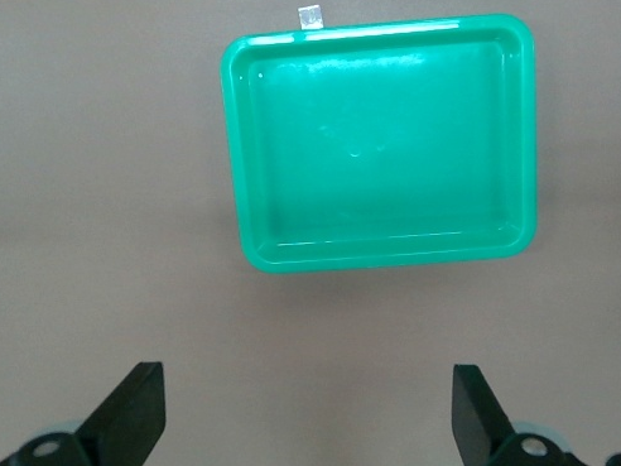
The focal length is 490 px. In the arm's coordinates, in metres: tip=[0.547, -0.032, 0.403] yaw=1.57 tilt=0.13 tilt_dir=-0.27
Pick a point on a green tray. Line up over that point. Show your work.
Green tray: at (381, 140)
Where the gripper would land: (344, 170)
Offset right in the image ≈ 0.043 m
Offset up in the image ≈ 0.033 m
Image right, in the arm's axes = (cos(yaw), sin(yaw)) = (cos(1.57), sin(1.57)) = (0.001, 1.000)
Image up, in the arm's axes = (-sin(yaw), cos(yaw)) = (-1.000, 0.001)
Move = offset right × image right + offset up × image up = 0.043 × (0.001, 1.000) + 0.033 × (-1.000, 0.001) = (-0.033, 0.043) m
New position = tip + move = (0.547, -0.032) + (-0.033, 0.043) = (0.514, 0.011) m
Distance to move = √((-0.033)² + 0.043²) = 0.054 m
Lined up before the move (within 0.02 m)? 0.054 ≥ 0.02, so no
